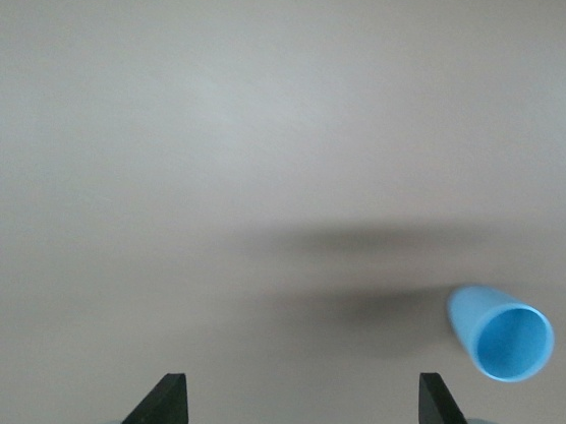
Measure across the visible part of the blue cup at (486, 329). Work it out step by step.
Real span ≈ 11.2 cm
Edges: (448, 309), (546, 361)
Apparent span = sqrt((546 - 448)^2 + (361 - 309)^2) = 111 px
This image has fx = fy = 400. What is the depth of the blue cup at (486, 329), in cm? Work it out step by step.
Depth = focal length * real span / apparent span = 400 * 11.2 / 111 = 40.4 cm
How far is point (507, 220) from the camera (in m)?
0.46
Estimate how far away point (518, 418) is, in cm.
51.6
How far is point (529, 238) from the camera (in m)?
0.47
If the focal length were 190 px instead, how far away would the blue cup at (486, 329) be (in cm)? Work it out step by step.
Depth = focal length * real span / apparent span = 190 * 11.2 / 111 = 19.2 cm
